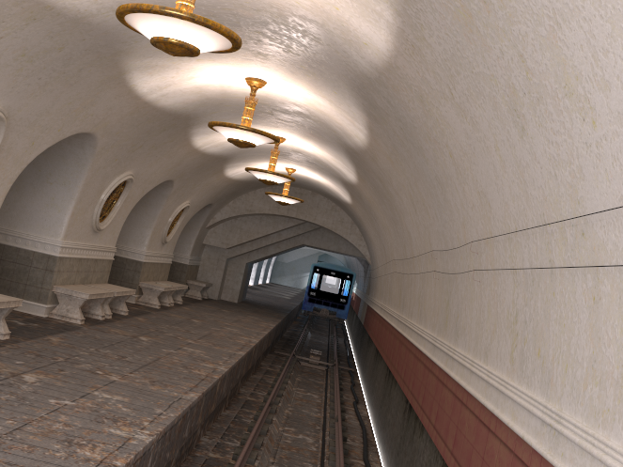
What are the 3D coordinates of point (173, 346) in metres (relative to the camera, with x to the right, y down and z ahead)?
(-2.18, 1.77, 13.13)

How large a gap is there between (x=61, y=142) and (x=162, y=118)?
5.31 ft

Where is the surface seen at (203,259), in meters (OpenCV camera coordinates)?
(-3.55, 0.86, 27.29)

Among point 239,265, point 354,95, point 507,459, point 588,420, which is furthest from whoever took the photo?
point 239,265

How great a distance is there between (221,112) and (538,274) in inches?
375

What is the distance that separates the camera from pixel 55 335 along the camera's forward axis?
1137cm

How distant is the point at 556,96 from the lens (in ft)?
13.0

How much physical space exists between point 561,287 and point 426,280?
21.0ft

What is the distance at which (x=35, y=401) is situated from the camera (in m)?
7.28

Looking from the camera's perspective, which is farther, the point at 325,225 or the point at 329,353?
the point at 329,353

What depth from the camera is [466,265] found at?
24.9 feet

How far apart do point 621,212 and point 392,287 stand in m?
13.4

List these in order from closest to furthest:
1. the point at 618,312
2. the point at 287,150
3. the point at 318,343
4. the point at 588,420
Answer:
the point at 618,312 < the point at 588,420 < the point at 287,150 < the point at 318,343

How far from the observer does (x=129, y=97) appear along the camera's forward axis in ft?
37.2

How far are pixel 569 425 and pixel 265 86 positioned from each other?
329 inches

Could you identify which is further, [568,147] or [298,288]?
[298,288]

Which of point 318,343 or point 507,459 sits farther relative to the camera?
point 318,343

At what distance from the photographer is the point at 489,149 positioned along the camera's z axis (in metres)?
5.65

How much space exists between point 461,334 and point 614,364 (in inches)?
161

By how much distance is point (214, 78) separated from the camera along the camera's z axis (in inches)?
450

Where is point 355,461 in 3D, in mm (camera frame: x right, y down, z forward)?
(660, 3433, 12708)

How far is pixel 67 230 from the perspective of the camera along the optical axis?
13238 millimetres

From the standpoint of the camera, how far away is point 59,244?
1311 cm
